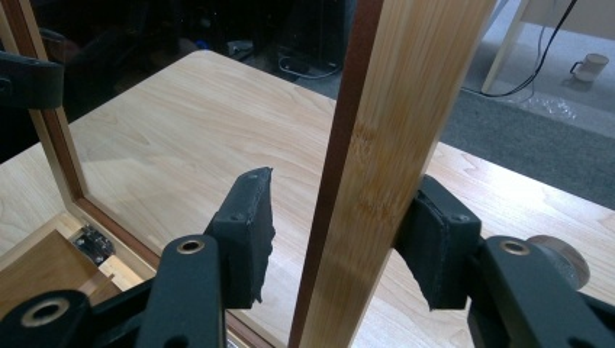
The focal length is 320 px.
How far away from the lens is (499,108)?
1390mm

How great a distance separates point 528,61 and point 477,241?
1.74 meters

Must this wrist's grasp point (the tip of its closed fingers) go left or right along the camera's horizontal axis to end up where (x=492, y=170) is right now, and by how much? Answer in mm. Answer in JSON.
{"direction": "right", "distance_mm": 189}

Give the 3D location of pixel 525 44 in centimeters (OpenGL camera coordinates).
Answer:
(98.8, 58.4, -141.1)

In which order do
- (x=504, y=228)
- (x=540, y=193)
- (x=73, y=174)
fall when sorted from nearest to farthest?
(x=73, y=174)
(x=504, y=228)
(x=540, y=193)

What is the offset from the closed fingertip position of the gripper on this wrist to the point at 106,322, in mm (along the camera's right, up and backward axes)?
(-47, -22, 52)

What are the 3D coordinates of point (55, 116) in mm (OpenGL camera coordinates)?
(-150, 34, -187)

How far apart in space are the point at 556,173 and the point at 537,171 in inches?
2.54

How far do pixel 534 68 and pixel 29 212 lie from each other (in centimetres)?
170.6

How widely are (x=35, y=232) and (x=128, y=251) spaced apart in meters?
0.09

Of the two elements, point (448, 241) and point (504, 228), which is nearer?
point (448, 241)

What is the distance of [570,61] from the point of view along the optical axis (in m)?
1.58

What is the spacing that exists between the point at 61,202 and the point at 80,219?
0.482 ft

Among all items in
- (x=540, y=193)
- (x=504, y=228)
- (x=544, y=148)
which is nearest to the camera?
(x=504, y=228)

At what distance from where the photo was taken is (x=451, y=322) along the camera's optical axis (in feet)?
0.79

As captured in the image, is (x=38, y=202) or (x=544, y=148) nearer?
(x=38, y=202)

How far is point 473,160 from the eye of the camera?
1.132 ft

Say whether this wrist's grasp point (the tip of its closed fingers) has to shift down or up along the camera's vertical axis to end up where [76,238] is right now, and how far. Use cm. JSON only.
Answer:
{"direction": "down", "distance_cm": 4.0}

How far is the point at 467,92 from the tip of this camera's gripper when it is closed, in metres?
1.60

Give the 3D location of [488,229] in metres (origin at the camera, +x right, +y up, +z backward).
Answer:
(0.168, -0.052, -0.290)

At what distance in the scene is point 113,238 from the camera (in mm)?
205

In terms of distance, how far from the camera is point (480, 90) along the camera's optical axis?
1458 mm

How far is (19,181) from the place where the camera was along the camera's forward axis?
360 millimetres

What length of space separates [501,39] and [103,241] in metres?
1.80

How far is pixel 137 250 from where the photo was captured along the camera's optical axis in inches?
7.81

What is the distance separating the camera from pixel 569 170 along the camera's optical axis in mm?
1151

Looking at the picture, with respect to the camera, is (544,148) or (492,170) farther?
(544,148)
